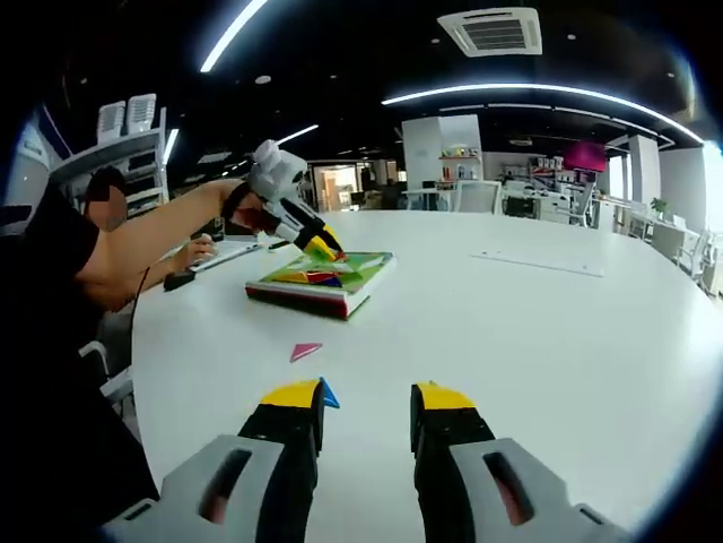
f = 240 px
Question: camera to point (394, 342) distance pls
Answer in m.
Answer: 0.246

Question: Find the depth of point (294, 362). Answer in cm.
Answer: 22.7

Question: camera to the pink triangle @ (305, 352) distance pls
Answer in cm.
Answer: 24.2

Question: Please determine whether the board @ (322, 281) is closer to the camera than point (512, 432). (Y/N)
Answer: N.

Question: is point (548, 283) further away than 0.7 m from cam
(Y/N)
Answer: N.

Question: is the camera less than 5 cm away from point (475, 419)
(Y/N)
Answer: N.

